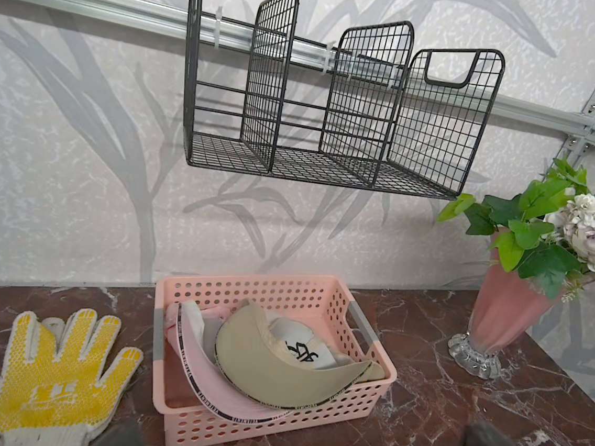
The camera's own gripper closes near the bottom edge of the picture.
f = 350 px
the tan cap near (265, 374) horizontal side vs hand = left
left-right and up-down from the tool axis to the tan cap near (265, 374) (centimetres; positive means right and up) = [-3.8, -21.2]
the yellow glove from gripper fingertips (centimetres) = 42.7
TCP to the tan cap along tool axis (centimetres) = 22.7
